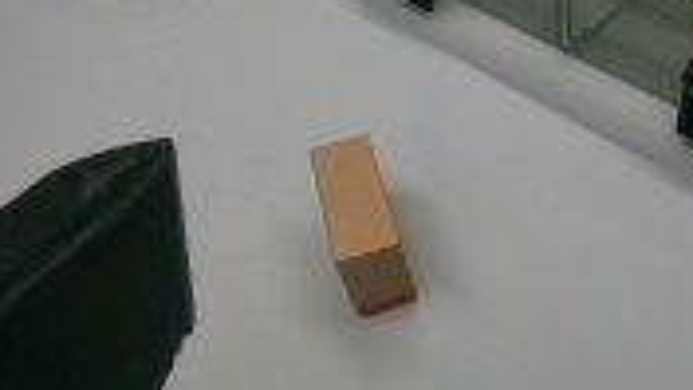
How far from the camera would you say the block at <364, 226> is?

196 mm

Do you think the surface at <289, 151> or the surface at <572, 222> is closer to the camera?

The surface at <572, 222>

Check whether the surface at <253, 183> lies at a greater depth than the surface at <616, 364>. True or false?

True

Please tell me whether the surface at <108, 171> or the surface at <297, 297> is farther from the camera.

The surface at <297, 297>

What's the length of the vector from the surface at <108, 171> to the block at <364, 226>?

117 mm

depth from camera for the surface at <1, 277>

66 mm

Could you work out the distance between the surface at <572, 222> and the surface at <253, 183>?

88 mm

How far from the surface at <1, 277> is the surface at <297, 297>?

153 mm

